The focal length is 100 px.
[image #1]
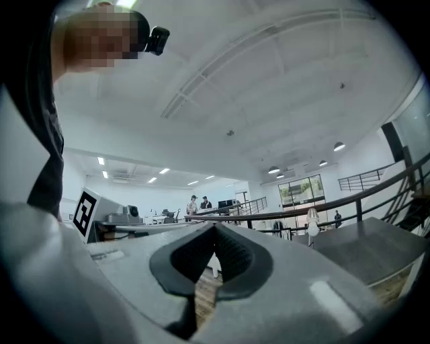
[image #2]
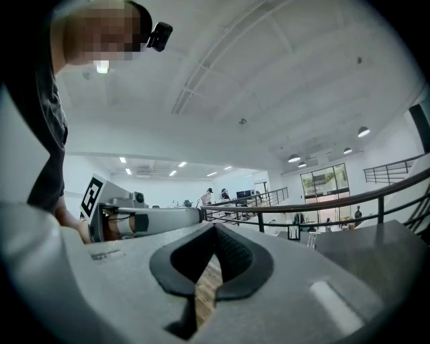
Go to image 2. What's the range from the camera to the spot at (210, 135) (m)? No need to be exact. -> Around 3.0 meters.
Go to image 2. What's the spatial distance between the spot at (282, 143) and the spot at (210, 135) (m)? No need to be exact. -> I get 3.8 meters.
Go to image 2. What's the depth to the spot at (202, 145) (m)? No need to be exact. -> 2.8 meters or so.
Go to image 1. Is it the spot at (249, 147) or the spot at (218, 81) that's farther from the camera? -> I'd go with the spot at (249, 147).
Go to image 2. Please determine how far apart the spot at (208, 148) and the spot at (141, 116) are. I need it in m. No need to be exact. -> I get 2.0 meters.
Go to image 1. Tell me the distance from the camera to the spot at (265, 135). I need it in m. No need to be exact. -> 3.8 meters, roughly.
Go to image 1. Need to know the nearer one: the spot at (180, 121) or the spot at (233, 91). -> It looks like the spot at (233, 91) is nearer.
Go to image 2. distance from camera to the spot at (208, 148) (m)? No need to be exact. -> I'd estimate 2.9 meters.
